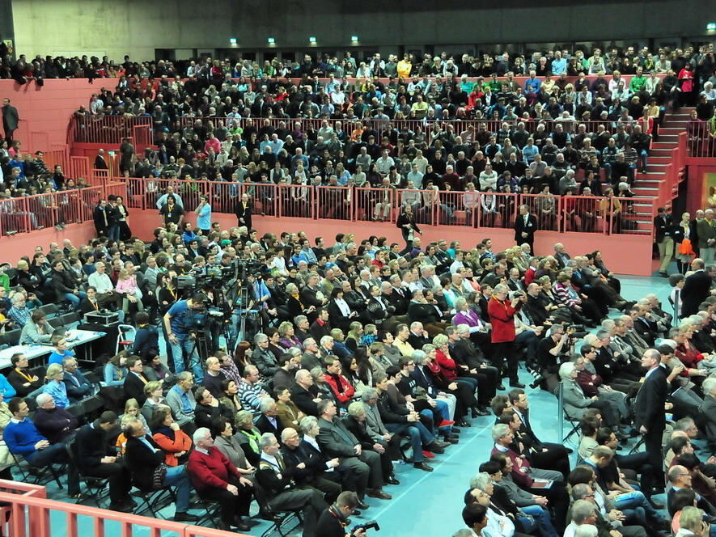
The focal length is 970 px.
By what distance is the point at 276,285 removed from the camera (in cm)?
1680

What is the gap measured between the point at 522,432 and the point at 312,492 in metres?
2.64

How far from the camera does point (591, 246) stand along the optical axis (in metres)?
22.2

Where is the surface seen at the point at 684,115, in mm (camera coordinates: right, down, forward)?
(9036, -4239, 27033)

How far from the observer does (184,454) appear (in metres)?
10.2

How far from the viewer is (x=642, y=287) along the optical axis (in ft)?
67.8

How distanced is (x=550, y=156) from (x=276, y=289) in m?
10.6

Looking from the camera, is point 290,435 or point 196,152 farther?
point 196,152

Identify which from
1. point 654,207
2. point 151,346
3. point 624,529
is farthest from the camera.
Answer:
point 654,207

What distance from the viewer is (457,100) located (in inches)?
1140

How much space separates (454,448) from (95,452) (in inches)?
177

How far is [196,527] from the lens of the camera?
5.95 metres

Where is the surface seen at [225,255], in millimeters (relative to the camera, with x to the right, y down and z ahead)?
(-2393, -226, 17535)

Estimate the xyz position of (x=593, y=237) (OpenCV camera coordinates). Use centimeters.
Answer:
(535, -71, 2219)

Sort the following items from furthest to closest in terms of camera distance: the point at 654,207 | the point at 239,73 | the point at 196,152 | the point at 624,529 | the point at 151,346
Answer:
the point at 239,73 > the point at 196,152 > the point at 654,207 > the point at 151,346 > the point at 624,529

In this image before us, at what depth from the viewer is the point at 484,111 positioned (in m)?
28.0

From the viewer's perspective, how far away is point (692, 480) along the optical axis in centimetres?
915

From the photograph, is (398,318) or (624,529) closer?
(624,529)

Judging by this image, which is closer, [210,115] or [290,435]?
[290,435]

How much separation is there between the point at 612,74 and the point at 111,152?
51.7 feet

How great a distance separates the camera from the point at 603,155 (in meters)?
24.4

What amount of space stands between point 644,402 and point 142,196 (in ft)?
61.5

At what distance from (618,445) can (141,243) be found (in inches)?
455
